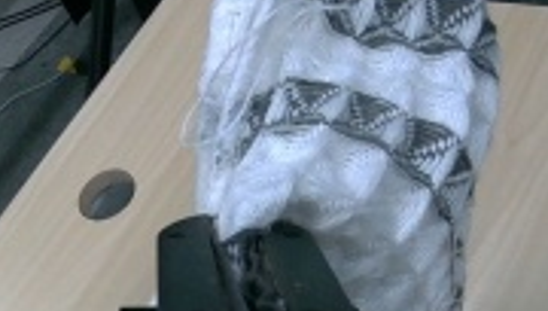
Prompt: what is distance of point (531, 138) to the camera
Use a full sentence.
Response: The photo places point (531, 138) at a depth of 44.9 centimeters.

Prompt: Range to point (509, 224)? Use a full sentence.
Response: Relative to the camera, point (509, 224) sits at a depth of 41.4 centimeters.

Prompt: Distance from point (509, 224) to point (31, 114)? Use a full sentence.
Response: Measured in 3D, the distance from point (31, 114) to point (509, 224) is 140.4 centimeters.

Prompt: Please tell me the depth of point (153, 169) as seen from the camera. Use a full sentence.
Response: From the viewpoint of this photo, point (153, 169) is 51.3 centimeters away.

